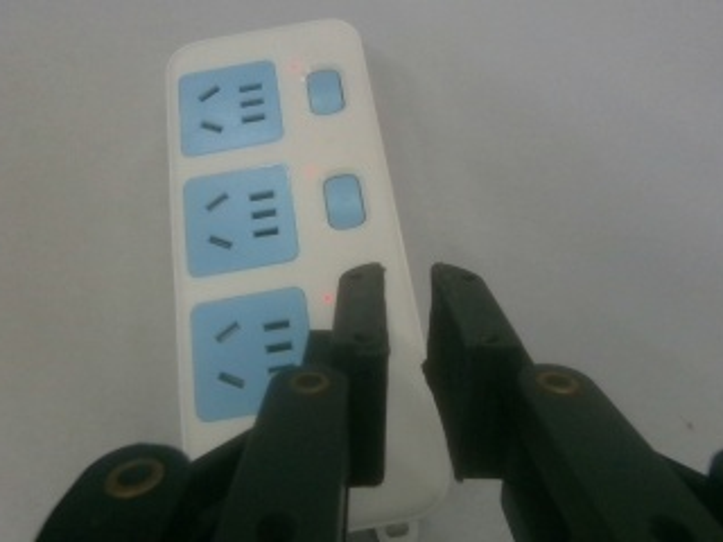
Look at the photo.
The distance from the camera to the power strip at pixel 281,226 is 0.150 m.
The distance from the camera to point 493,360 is 0.075 m.
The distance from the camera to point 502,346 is 0.075 m.
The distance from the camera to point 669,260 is 0.171 m.
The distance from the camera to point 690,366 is 0.160 m.
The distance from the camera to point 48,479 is 0.158 m.
